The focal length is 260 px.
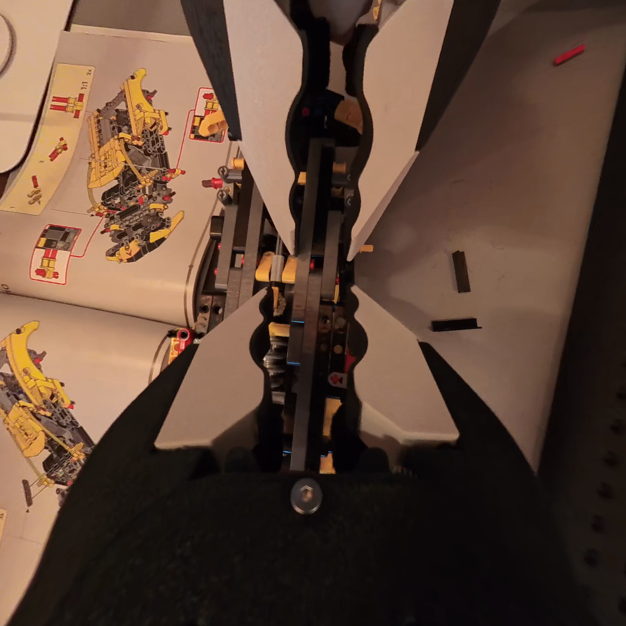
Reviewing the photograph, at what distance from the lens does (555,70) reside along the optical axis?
0.213 meters

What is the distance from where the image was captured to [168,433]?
0.064 meters

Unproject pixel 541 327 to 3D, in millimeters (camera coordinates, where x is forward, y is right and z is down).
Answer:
(200, 174, 11)

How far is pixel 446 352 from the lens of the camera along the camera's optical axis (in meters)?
0.204

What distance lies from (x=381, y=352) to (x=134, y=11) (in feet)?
1.272

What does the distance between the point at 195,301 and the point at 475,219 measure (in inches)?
9.18

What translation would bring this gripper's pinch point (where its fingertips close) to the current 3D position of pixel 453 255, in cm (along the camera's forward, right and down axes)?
(5.5, 11.1, -3.1)

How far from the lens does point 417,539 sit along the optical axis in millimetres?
44

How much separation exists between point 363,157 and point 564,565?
5.18 inches

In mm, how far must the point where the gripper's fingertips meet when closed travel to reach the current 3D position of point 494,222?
165

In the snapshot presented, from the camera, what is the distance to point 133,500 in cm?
5.2

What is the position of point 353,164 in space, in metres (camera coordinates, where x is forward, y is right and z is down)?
(0.123, 0.019, -0.069)

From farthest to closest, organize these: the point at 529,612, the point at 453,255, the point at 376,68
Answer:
the point at 453,255 → the point at 376,68 → the point at 529,612

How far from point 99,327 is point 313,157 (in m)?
0.190

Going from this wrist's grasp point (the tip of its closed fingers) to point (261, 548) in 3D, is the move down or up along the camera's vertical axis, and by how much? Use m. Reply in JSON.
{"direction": "down", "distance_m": 0.053}

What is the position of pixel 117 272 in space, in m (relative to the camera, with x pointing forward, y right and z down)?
(0.205, -0.152, -0.031)

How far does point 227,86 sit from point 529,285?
23.4 centimetres

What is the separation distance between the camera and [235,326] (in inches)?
3.95

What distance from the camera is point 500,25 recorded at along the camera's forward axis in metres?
0.220

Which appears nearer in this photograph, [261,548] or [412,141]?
[261,548]

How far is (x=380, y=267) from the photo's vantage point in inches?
8.39

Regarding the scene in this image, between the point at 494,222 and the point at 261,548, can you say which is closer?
the point at 261,548

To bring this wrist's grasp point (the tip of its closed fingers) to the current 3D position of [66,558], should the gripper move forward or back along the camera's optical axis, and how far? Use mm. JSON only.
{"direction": "back", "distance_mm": 108}

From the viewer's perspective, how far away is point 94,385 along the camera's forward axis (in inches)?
7.11

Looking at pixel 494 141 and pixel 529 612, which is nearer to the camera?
pixel 529 612

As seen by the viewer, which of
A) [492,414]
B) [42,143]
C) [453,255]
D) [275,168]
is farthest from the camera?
[42,143]
